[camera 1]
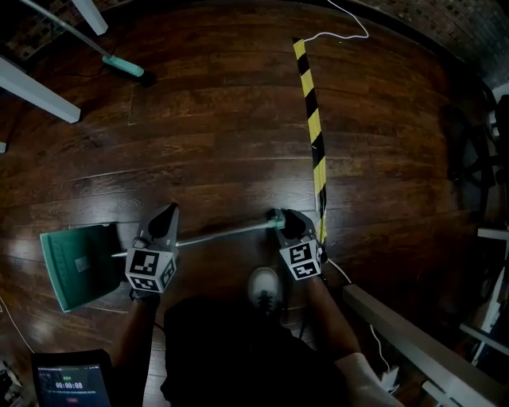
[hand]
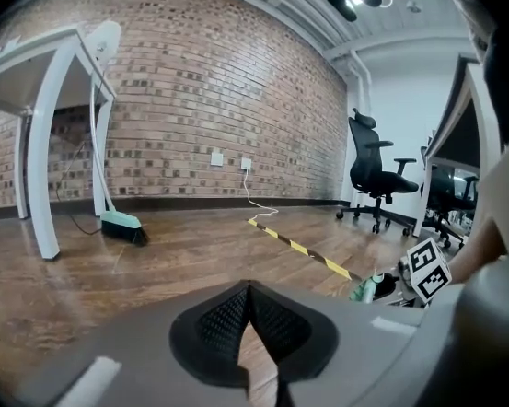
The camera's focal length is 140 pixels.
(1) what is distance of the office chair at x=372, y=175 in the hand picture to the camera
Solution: I'd say 0.972 m.
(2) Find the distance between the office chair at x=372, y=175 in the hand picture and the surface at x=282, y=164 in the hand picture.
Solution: Roughly 0.828 m.
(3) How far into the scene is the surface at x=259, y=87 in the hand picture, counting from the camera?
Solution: It's roughly 1.061 m from the lens.
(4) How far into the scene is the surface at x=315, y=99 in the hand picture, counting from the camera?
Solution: The camera is 1.489 m from the surface at x=315, y=99 in the hand picture.
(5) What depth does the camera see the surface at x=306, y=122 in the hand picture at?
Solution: Looks like 1.472 m.
